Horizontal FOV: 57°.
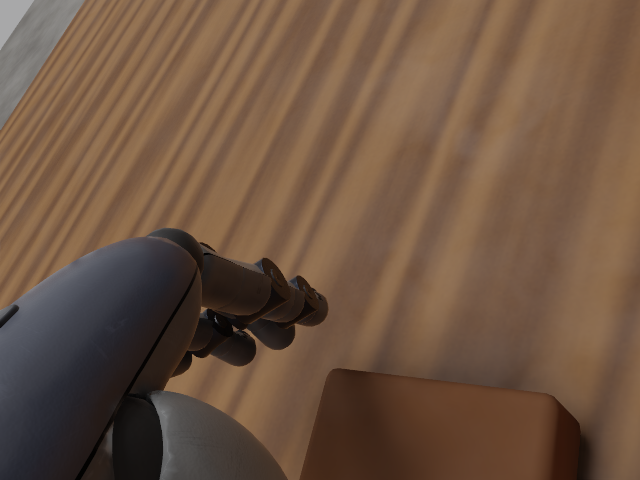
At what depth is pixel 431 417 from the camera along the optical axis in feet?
0.65

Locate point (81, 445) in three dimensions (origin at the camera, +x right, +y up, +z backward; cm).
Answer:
(-3.3, -2.9, -8.2)

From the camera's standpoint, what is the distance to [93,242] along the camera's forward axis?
466 mm

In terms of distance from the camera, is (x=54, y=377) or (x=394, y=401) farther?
(x=394, y=401)

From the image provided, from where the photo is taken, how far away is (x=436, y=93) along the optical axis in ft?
1.06

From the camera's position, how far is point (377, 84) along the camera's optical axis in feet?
1.17

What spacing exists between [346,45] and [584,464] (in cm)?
29.7

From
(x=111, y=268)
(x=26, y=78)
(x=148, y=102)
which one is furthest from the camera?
(x=26, y=78)

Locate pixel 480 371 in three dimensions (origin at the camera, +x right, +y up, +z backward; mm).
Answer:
(64, -52, -233)

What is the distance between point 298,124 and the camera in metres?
0.39

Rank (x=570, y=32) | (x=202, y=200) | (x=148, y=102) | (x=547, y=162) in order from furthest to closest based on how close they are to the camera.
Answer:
1. (x=148, y=102)
2. (x=202, y=200)
3. (x=570, y=32)
4. (x=547, y=162)

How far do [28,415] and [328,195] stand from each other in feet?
0.86

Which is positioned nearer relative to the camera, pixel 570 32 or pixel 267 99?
pixel 570 32

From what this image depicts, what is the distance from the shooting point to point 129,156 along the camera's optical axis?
50.3 cm

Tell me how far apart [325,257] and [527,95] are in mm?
130

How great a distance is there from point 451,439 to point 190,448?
4.75 inches

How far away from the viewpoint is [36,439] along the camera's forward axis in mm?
78

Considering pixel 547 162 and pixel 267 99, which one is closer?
pixel 547 162

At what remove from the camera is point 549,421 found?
178mm

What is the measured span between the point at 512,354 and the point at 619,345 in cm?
3.8

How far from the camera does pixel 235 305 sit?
0.541ft

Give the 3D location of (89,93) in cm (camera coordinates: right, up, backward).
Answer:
(-24.9, 15.8, -63.1)

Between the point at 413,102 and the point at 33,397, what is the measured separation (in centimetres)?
28.5
